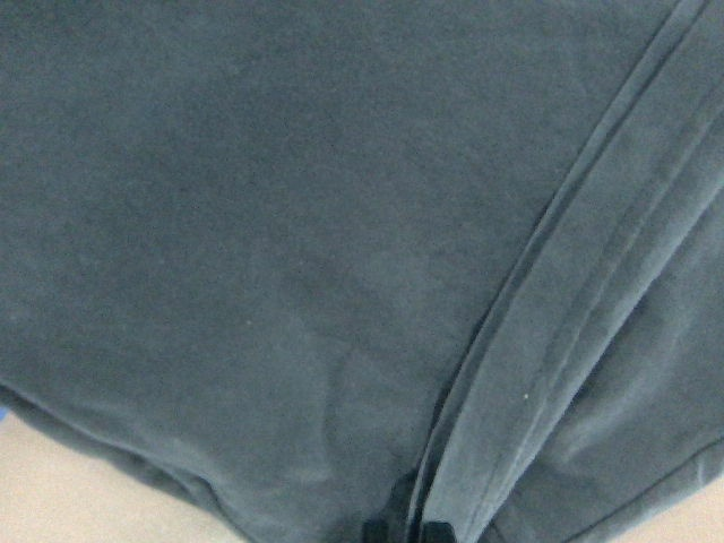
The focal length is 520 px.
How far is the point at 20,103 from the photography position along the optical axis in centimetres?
13.9

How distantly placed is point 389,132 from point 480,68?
0.033m

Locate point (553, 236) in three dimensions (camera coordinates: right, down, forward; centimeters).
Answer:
(5.9, -1.0, 16.1)

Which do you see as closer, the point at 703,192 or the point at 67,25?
the point at 67,25

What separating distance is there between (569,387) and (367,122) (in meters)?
0.102

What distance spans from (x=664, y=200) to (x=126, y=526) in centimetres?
19.3

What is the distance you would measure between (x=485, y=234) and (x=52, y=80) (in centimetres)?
12.9

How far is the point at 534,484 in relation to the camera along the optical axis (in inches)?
6.85

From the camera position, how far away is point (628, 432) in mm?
176

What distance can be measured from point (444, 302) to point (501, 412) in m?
0.037

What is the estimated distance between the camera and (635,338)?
0.169 metres

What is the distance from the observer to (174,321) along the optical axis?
150 millimetres

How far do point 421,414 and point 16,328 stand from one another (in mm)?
118

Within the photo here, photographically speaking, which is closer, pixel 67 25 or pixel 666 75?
pixel 67 25

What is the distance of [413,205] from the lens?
15.8 cm

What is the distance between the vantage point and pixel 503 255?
0.163m

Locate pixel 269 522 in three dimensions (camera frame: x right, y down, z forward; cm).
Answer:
(-2.8, 7.7, 15.9)

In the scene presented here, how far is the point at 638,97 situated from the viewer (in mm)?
160

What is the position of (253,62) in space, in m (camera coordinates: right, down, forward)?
(-0.031, -0.058, 0.147)

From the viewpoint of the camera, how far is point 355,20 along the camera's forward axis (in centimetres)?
15.0

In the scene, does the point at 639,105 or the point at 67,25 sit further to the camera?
the point at 639,105
